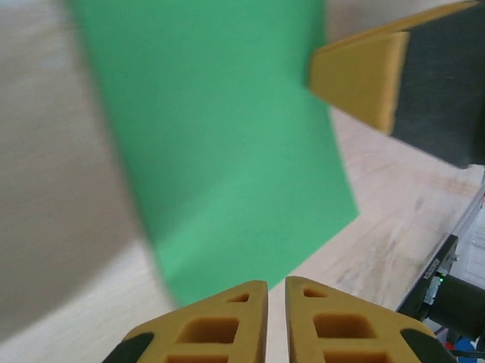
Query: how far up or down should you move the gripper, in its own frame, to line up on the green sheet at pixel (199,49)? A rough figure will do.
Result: The up/down move of the end effector in its own frame that lines it up with the green sheet at pixel (199,49) is 6cm up.
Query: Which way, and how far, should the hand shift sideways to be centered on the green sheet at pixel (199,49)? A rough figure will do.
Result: 2cm to the left to line up with the green sheet at pixel (199,49).
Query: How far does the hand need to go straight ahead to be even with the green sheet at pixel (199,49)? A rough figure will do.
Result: 3cm more.
